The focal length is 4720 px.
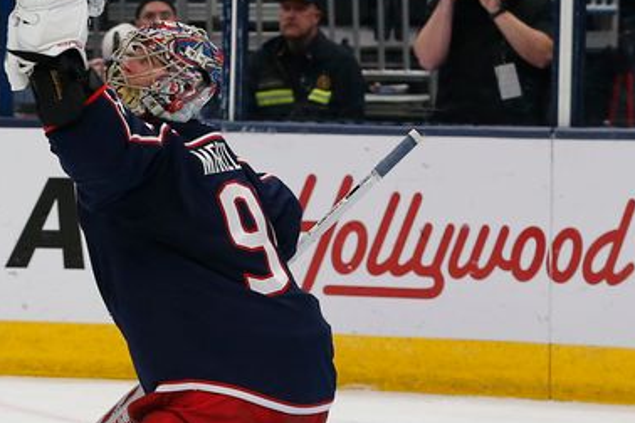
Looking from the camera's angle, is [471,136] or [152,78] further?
[471,136]

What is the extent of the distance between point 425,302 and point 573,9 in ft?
3.57

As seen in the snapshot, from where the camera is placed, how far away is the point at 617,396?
601 inches

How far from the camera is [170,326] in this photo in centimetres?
888

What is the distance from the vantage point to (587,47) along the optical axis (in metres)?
15.9

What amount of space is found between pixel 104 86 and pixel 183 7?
389 inches

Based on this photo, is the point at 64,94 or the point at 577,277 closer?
the point at 64,94

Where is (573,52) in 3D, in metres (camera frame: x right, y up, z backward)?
(0.84, 0.52, -15.62)

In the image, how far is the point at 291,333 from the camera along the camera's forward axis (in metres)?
8.98

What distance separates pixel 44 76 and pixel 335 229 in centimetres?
761

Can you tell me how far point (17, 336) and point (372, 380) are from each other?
4.42 ft

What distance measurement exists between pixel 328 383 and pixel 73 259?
7.32m

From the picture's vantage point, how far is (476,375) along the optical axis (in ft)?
51.2

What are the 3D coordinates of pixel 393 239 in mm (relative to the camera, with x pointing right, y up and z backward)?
(254, -92, -15748)

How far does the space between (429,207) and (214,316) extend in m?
6.83

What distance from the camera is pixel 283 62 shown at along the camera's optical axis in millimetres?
16666

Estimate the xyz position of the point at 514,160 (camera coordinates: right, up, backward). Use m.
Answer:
(0.64, 0.17, -15.46)

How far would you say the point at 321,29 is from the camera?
17.0 m

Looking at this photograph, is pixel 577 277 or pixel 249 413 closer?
pixel 249 413

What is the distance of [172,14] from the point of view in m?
17.0

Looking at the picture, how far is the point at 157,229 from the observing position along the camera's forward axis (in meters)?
8.85
